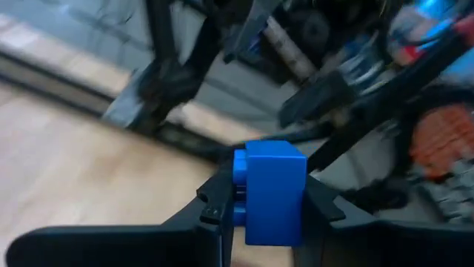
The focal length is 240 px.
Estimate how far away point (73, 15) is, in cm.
198.4
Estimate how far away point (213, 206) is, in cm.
6.6
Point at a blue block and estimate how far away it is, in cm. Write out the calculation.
Location: (275, 159)
Endpoints: (247, 193), (302, 193)
Apparent span = 302 − 247 = 55 px
Actual span ≈ 1.9 cm
Depth = focal length × actual span / apparent span = 240 × 1.9 / 55 = 8.3 cm
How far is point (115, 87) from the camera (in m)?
0.553
